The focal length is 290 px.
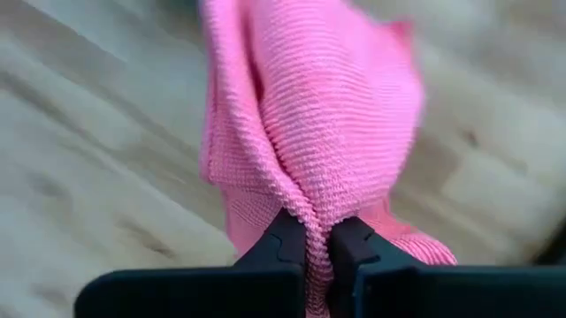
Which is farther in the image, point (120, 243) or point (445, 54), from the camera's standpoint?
point (120, 243)

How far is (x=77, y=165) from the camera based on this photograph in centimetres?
27.5

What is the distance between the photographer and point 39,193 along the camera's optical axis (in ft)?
0.935

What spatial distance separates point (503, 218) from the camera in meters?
0.219

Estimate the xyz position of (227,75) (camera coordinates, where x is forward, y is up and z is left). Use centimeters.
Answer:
(10.1, 3.0, 2.1)

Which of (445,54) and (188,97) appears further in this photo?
(188,97)

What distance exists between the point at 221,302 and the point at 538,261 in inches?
10.80

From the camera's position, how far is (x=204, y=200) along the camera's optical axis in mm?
257

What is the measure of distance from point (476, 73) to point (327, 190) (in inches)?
7.72

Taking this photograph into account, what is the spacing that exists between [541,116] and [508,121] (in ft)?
0.073

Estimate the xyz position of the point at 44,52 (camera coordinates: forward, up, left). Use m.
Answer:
(0.268, 0.101, 0.230)

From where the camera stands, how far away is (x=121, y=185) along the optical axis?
269mm

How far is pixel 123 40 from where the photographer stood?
25.4 cm

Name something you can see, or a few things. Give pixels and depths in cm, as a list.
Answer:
- soft bright pink cloth [309, 124]: 9.0 cm

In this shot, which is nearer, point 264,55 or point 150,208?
point 264,55

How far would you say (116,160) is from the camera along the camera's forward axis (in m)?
0.267

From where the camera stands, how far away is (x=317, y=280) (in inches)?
3.09

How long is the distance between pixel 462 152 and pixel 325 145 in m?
0.179
